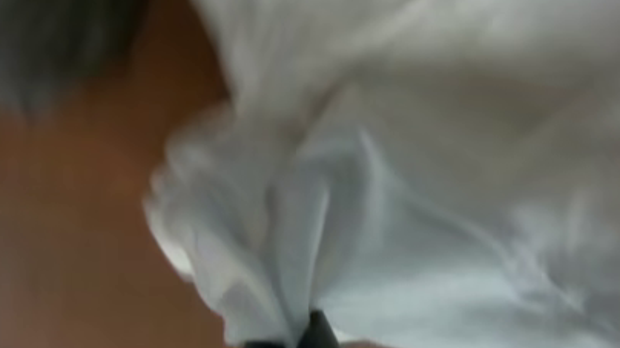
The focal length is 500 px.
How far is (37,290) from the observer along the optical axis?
0.906 feet

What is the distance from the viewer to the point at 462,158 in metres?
0.282

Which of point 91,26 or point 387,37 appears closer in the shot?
point 91,26

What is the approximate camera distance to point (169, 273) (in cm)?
28.9

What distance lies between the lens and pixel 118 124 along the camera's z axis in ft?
0.923

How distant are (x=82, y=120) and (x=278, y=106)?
0.366ft

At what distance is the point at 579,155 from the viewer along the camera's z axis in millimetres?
290

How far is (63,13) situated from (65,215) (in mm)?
111

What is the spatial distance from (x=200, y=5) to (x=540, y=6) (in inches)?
7.79

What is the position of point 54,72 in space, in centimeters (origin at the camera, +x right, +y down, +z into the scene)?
(-12.6, -5.0, 24.0)

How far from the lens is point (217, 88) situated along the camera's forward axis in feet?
0.955

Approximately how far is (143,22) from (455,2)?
0.180m

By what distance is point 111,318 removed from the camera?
0.933 feet

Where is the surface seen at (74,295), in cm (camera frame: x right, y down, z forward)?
(-13.3, 6.9, 28.0)

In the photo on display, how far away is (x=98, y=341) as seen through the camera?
0.930 feet

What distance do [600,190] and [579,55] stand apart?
79mm

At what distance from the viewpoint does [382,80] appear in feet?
0.931

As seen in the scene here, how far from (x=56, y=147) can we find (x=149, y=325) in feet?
0.377

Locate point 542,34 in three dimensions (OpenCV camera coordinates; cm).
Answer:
(13.5, -8.1, 28.8)

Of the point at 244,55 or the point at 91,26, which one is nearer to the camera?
the point at 91,26

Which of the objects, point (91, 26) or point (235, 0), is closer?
point (91, 26)
